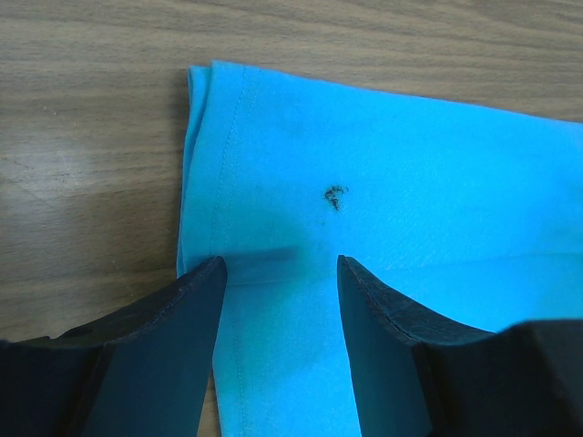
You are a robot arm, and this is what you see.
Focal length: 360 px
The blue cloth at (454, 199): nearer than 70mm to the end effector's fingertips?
no
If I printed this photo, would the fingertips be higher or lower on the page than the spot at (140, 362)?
higher
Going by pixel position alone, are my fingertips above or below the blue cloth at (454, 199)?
below
